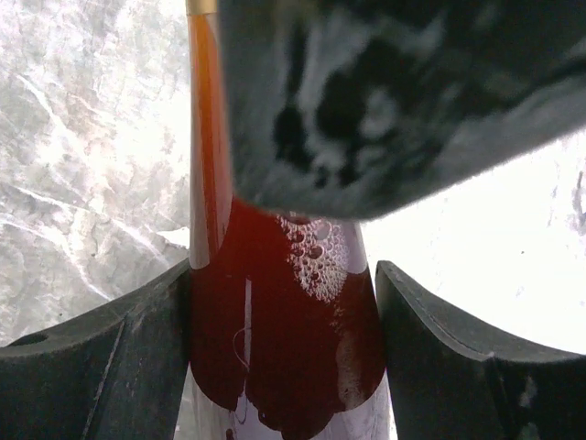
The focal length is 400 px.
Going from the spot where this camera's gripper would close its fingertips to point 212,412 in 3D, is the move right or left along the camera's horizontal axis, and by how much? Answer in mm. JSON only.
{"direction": "left", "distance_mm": 22}

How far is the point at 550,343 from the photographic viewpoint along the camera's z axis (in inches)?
14.56

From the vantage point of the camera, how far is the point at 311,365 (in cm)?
10.6

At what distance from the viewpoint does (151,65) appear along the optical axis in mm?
178

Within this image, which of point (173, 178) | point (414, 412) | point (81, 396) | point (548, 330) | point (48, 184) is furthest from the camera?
point (548, 330)

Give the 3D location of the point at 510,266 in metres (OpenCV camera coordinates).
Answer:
(0.181, 0.038, 0.323)

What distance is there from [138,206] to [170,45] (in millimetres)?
74

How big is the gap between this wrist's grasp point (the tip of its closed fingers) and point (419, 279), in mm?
155

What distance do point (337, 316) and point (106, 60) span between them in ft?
0.47

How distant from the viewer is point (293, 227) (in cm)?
10.4

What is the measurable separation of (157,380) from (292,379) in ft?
0.11

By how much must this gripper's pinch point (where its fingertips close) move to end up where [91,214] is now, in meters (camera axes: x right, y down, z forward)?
(-0.086, -0.021, 0.025)

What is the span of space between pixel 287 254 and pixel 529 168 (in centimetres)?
29.6

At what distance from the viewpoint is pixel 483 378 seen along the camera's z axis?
54 millimetres

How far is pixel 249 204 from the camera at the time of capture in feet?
0.33

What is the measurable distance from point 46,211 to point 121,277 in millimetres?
42

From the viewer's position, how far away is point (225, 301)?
0.11 meters

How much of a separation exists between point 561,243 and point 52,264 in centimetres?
39.6

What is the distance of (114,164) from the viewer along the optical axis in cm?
17.6

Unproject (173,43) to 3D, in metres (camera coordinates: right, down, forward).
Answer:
(-0.054, -0.080, 0.181)

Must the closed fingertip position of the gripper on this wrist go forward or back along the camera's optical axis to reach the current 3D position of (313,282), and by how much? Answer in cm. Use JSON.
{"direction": "back", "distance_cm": 4.5}

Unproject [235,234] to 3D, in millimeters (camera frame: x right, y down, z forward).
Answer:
(-15, 4, 105)

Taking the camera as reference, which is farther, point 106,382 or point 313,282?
point 313,282

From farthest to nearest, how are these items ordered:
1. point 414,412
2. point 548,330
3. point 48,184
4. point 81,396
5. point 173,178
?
1. point 548,330
2. point 173,178
3. point 48,184
4. point 414,412
5. point 81,396

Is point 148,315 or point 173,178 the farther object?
point 173,178

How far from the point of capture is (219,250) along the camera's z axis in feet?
0.35

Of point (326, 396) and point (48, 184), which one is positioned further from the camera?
point (48, 184)
